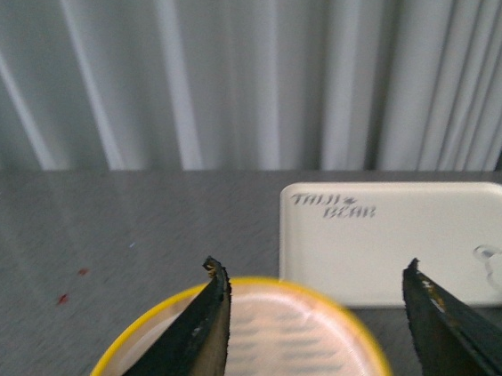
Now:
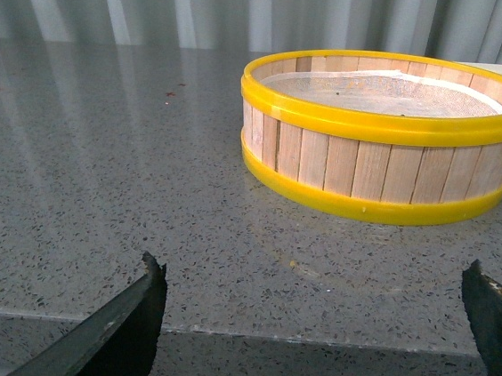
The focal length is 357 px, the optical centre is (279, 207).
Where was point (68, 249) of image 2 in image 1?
out of view
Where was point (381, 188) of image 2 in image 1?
out of view
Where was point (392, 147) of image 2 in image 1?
out of view
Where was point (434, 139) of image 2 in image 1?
out of view
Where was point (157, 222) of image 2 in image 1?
out of view
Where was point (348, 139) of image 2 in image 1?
out of view
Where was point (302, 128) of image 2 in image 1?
out of view
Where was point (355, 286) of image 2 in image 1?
out of view
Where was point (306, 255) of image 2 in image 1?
out of view
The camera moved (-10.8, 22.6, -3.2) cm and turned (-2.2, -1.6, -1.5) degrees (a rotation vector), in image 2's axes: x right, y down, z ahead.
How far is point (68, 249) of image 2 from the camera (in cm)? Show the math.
Same point in image 1: out of view, so can't triangulate
Estimated depth: about 19.0 cm
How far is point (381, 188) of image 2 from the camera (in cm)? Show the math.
Same point in image 1: out of view, so can't triangulate
Estimated depth: about 20.7 cm
